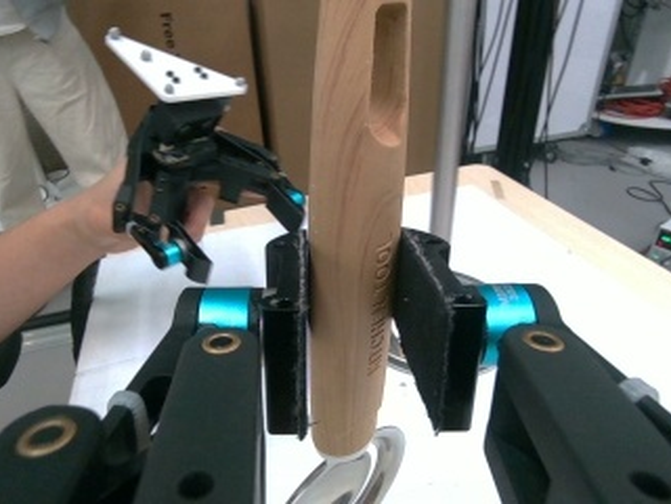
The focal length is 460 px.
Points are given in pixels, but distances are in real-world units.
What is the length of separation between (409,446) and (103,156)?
1.282 meters

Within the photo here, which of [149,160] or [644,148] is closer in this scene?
[149,160]

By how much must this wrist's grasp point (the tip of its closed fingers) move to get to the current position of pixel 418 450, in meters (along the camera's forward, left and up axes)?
(0.196, -0.054, -0.126)

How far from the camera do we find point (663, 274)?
476mm

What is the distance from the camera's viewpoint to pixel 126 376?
374 millimetres

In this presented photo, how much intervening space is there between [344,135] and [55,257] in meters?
0.355

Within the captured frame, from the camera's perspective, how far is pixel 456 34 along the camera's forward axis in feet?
0.978

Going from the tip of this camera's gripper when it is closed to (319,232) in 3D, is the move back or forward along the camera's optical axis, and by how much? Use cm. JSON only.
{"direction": "back", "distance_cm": 1.8}

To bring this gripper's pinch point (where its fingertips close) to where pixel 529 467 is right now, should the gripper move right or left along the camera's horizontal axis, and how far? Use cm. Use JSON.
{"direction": "right", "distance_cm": 2.8}

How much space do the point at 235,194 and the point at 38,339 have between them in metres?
1.380

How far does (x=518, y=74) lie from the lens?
49.93 inches

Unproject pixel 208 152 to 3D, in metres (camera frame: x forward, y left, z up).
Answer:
(0.336, 0.095, 0.075)

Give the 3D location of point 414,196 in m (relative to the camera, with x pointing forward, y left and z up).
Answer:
(0.638, -0.107, 0.077)

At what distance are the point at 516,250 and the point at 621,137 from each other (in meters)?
2.446

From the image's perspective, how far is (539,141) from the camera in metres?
2.244

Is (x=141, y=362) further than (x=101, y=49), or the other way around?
(x=101, y=49)

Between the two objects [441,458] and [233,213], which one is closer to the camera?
[441,458]

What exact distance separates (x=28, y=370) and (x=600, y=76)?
2.695 metres

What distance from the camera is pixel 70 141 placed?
4.017 ft

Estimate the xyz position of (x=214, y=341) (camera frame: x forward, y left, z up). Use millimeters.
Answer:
(69, 18, -14)

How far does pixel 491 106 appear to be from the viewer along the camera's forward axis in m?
1.987

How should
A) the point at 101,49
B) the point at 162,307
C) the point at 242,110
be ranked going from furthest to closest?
1. the point at 242,110
2. the point at 101,49
3. the point at 162,307

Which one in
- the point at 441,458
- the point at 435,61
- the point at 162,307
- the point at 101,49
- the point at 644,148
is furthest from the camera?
the point at 644,148

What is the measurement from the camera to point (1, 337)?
368 mm

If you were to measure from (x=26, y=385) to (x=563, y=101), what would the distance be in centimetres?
250.9

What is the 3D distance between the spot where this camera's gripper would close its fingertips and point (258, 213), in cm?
53.6

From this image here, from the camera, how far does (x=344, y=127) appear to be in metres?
0.084
